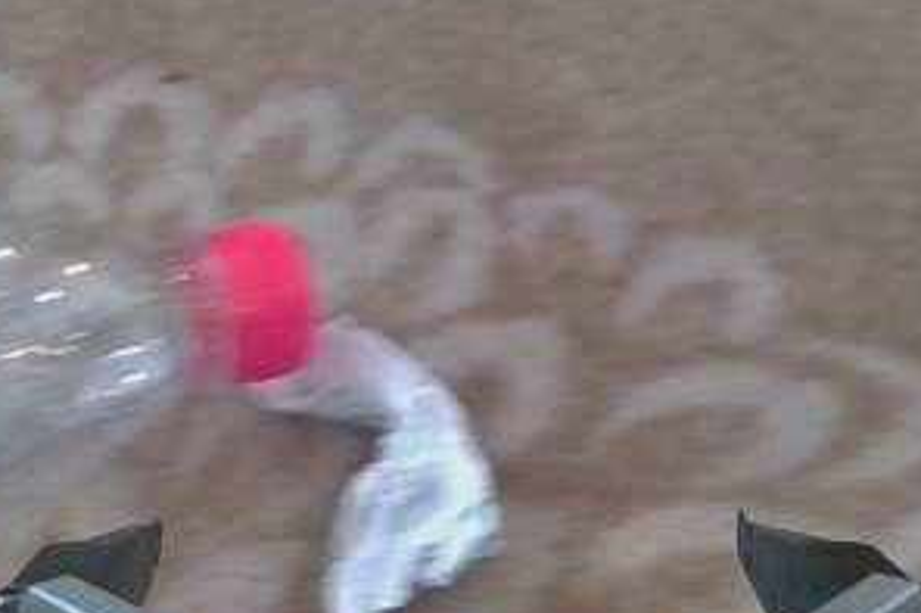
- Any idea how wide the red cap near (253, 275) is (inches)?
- Roughly 0.9 inches
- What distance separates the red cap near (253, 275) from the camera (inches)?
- Roughly 9.4 inches
